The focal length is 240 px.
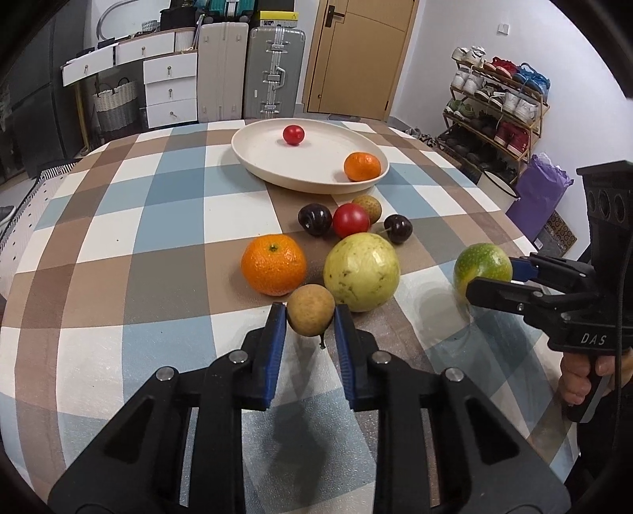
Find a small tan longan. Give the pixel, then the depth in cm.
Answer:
(311, 309), 12.0 cm

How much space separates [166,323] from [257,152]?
0.892 feet

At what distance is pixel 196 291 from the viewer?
0.573 feet

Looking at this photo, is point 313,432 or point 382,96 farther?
point 382,96

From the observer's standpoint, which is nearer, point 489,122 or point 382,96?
point 489,122

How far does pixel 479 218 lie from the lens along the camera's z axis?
334mm

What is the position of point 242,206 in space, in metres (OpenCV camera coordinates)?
(-0.073, -0.046, 0.254)

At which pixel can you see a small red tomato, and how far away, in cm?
(294, 135), 35.3 cm

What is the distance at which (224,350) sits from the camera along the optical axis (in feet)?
0.48

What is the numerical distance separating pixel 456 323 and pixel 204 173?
1.105 feet

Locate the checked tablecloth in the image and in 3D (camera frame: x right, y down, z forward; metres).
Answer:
(119,222), at (-0.211, -0.029, 0.207)

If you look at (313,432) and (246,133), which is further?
(246,133)

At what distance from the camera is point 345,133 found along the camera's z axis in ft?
1.31

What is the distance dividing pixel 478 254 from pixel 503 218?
332mm

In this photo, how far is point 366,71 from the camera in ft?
7.31

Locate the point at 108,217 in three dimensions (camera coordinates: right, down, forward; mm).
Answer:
(-234, -36, 209)

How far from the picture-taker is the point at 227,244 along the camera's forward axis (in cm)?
21.3

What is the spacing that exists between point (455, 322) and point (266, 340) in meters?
0.19

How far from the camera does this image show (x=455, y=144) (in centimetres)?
156.8

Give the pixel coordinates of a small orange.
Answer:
(362, 167)

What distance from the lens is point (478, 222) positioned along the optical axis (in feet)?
1.07

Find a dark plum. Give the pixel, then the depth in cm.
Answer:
(315, 220), 22.5 cm

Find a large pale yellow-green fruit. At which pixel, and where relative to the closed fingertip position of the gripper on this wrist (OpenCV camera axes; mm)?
(361,271), offset (33, -20, 23)
